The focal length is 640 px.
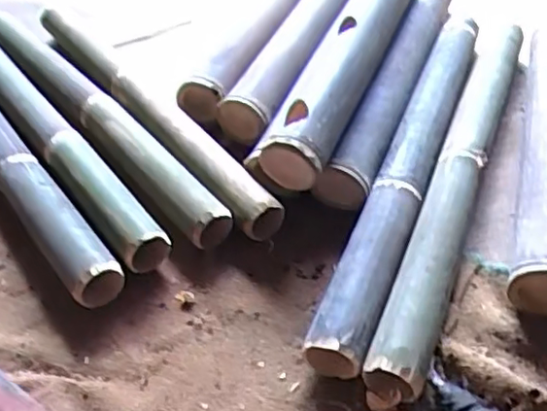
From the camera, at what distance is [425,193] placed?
30.50 inches

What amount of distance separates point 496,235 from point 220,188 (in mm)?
342

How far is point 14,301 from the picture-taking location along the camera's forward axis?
2.418ft

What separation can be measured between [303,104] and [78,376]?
0.388 m

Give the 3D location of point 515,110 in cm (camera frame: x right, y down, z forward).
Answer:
(34.4, -13.6, 90.4)

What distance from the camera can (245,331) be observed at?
2.310ft

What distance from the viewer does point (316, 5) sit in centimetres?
102.5

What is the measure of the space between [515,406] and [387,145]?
348mm

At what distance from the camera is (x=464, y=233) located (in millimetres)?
745

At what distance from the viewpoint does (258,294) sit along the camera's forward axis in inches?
28.97

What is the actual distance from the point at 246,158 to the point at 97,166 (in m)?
0.195

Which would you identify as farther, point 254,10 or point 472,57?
point 254,10

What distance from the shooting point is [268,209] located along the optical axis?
74.8cm

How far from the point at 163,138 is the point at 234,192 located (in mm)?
152

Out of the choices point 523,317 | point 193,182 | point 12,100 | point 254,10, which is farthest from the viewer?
point 254,10

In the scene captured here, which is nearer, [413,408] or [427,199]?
[413,408]

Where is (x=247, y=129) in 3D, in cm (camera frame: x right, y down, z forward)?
(-3.5, -10.2, 85.1)

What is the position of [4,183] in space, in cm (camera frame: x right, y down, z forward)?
(-35.1, -2.9, 82.5)

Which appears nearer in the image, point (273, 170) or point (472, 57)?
point (273, 170)

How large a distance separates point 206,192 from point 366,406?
30.9 centimetres

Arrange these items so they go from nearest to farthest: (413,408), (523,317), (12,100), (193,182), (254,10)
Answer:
(413,408) → (523,317) → (193,182) → (12,100) → (254,10)

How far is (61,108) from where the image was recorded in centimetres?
91.3

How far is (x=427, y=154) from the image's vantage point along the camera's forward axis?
2.648ft
